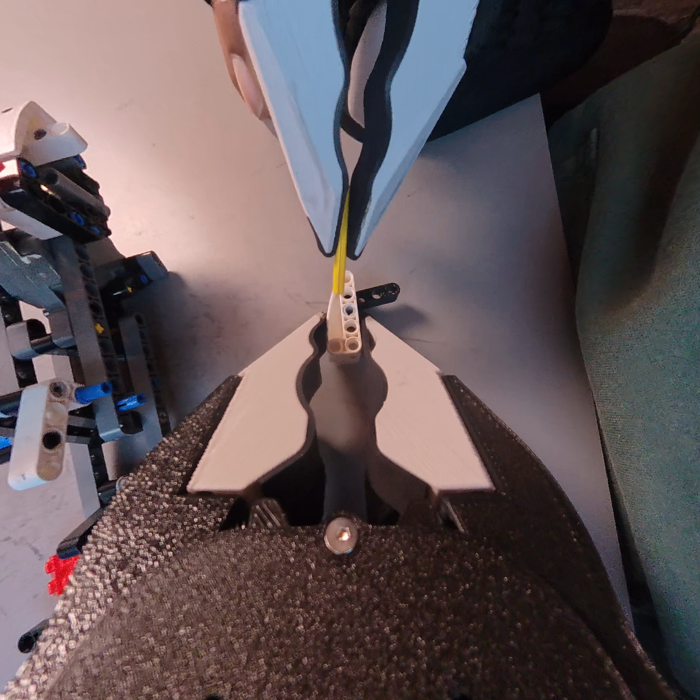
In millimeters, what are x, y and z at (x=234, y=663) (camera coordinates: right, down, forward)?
(-15, 42, 39)

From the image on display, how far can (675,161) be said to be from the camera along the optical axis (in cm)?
12.8

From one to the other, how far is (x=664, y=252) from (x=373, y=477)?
5.39 inches

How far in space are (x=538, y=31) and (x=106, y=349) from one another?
0.28m

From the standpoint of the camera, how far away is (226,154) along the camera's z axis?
18.3cm

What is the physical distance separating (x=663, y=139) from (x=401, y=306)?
5.51 inches

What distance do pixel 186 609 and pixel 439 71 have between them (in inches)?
5.26

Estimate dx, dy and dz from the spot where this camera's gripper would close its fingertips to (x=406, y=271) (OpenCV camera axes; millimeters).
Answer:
(31, -29, 9)

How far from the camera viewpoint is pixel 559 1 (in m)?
0.17

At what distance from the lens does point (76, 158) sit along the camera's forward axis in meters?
0.12

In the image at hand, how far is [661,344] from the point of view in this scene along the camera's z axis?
0.11m

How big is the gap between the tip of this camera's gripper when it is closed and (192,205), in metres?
0.12

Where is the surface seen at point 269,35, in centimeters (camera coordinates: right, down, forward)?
(-1.9, -7.5, 7.0)

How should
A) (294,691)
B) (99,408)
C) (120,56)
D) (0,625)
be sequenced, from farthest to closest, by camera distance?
(120,56) > (0,625) > (99,408) > (294,691)

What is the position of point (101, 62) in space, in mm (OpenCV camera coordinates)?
(-171, -198, 203)

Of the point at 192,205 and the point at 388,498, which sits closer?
the point at 388,498

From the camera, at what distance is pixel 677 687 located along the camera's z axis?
0.387ft

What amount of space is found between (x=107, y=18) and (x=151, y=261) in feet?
0.69

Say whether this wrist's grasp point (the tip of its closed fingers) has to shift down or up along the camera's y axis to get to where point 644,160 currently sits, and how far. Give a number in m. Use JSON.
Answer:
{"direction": "up", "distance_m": 0.073}

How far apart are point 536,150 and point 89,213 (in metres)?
0.23

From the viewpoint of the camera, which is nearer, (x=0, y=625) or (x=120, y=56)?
(x=0, y=625)

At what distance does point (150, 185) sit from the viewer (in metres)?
0.18

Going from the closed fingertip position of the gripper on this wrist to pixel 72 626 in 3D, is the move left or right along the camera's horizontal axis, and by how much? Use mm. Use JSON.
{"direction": "left", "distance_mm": 42}

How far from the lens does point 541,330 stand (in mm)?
151

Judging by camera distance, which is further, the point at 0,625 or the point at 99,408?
the point at 0,625

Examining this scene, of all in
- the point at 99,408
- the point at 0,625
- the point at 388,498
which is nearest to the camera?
the point at 388,498

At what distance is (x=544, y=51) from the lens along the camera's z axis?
0.17 m
